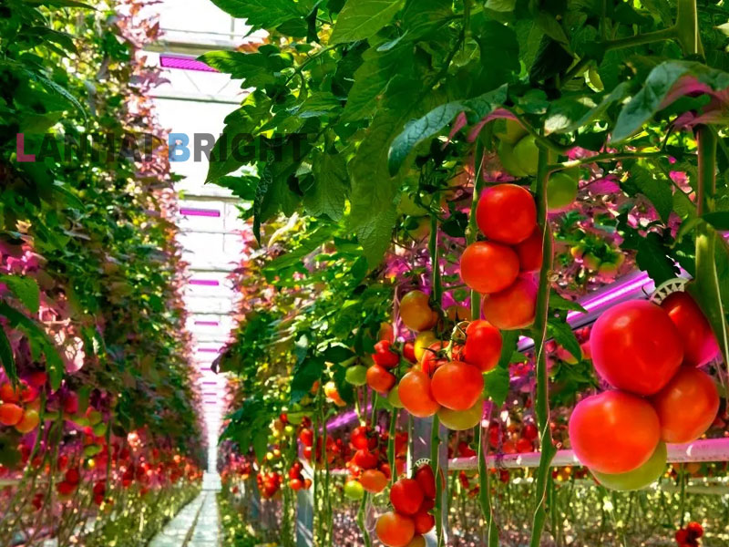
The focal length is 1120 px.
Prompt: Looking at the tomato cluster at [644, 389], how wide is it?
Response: 10.7 cm

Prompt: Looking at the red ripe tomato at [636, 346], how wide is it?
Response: 7.6 cm

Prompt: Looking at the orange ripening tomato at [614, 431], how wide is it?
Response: 7.3 cm

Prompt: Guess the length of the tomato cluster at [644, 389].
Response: 16.7 cm

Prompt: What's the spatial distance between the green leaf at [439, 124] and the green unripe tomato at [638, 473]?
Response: 33.8 cm

